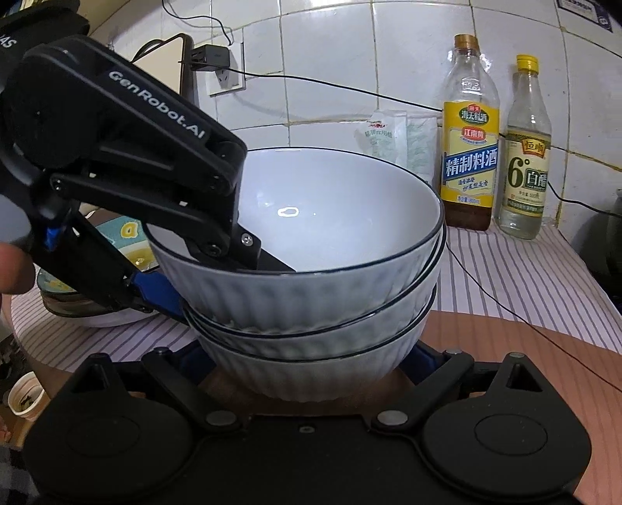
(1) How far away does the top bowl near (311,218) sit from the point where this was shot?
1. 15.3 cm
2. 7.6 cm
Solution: 1
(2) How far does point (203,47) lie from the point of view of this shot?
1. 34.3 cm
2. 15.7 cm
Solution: 1
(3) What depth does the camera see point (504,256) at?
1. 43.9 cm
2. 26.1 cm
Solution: 2
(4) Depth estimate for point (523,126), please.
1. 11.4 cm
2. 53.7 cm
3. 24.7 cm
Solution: 3
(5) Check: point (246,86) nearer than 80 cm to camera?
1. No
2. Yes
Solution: 2
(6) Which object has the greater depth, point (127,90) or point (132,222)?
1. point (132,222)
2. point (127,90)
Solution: 1
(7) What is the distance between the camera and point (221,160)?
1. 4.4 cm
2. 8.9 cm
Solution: 2
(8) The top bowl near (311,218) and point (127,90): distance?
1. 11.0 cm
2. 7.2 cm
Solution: 1
